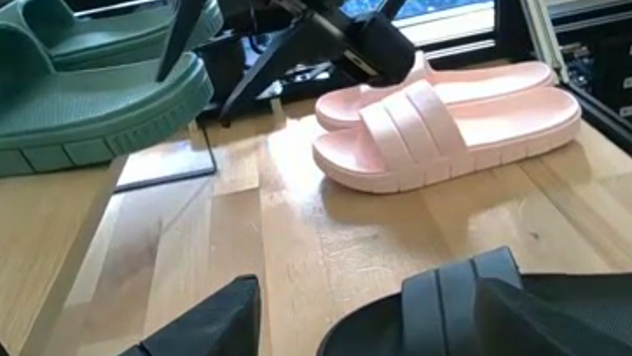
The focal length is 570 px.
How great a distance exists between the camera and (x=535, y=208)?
45.9cm

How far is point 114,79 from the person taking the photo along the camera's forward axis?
36.9 cm

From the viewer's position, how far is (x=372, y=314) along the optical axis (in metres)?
0.347

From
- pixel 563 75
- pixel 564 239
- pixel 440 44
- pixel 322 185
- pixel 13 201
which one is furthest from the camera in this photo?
pixel 440 44

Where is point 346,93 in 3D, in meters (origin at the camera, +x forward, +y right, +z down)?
(0.669, 0.036, -0.098)

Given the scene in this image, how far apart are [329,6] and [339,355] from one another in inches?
7.86

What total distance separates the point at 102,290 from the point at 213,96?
318 mm

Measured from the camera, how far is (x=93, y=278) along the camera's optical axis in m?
0.482

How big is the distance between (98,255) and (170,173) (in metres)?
0.143

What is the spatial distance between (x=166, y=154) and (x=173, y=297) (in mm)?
271

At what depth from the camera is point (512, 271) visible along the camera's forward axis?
31.8 cm

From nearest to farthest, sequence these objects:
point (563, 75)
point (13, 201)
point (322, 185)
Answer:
point (13, 201) < point (322, 185) < point (563, 75)

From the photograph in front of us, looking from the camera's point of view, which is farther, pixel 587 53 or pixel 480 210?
pixel 587 53

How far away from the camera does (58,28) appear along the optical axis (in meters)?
0.461

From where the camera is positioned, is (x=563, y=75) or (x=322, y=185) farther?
(x=563, y=75)

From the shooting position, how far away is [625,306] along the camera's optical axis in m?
0.318

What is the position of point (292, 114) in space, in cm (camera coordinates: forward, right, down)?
(71.8, -3.0, -7.9)

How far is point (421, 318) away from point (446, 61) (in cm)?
51.7

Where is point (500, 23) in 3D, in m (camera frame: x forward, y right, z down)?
(0.734, 0.236, -0.197)

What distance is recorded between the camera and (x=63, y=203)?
0.925ft

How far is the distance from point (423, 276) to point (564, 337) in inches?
10.82

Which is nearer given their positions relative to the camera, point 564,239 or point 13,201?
point 13,201

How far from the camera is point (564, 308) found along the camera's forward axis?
0.324m
